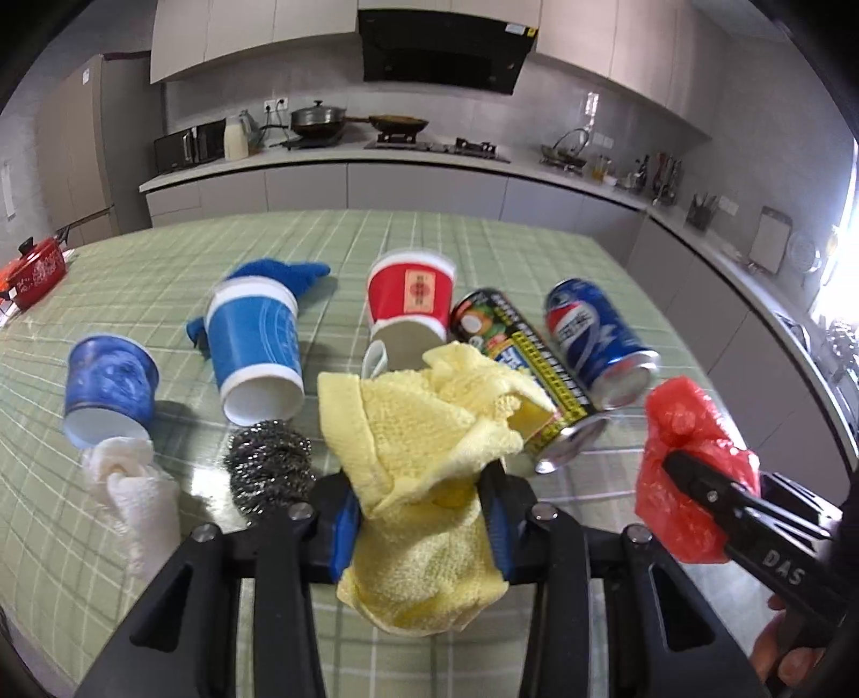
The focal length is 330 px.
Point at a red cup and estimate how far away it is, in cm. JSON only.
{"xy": [409, 284], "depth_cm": 22.8}
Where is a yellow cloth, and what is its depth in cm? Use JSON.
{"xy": [413, 440], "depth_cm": 10.3}
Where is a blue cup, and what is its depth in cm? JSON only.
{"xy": [252, 313], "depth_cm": 18.8}
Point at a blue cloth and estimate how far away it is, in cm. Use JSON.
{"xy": [302, 275], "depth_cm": 28.8}
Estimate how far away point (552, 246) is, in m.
0.452
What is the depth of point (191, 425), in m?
0.188
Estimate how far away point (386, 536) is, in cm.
9.5
